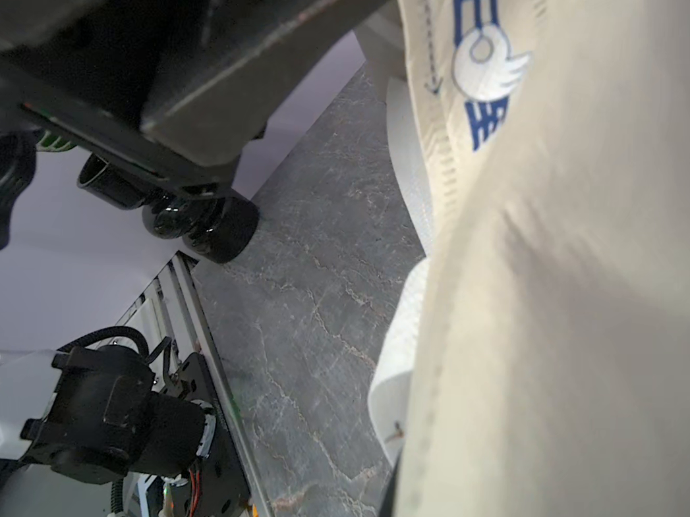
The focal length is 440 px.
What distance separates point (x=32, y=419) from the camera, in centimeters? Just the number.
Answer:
39.5
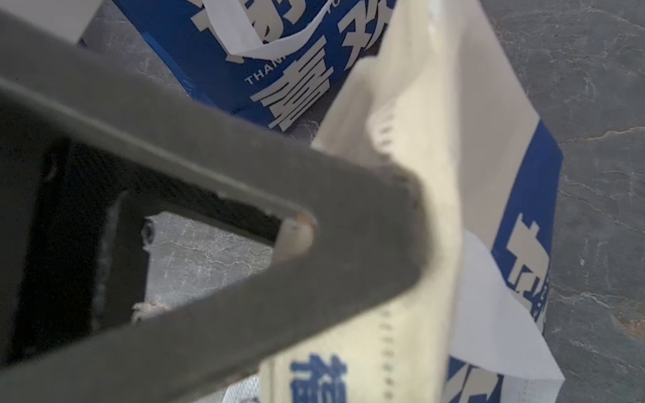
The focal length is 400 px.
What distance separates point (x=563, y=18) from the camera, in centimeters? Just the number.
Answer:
35.3
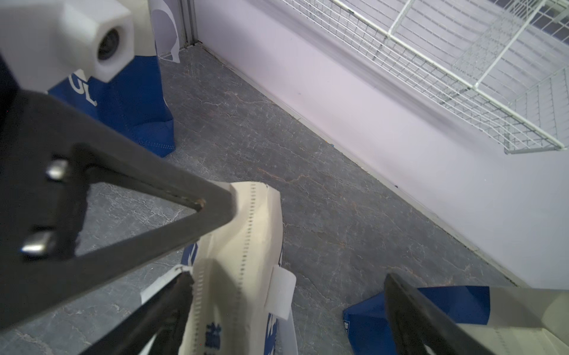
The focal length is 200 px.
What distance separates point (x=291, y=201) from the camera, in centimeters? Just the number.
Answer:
43.5
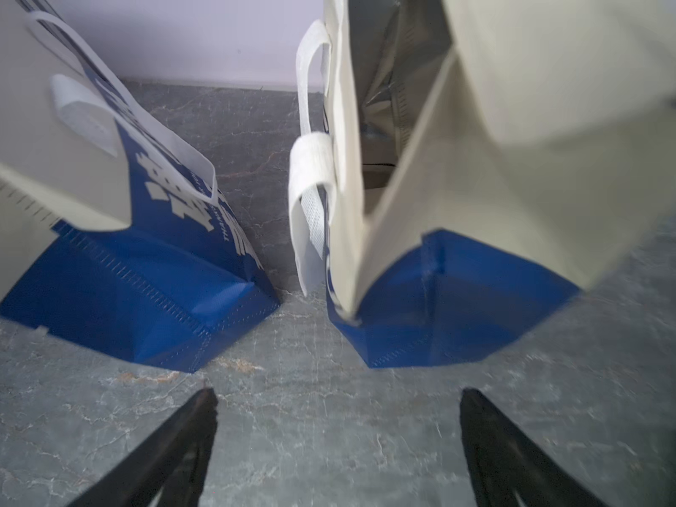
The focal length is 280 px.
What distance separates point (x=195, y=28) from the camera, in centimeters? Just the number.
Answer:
48.2
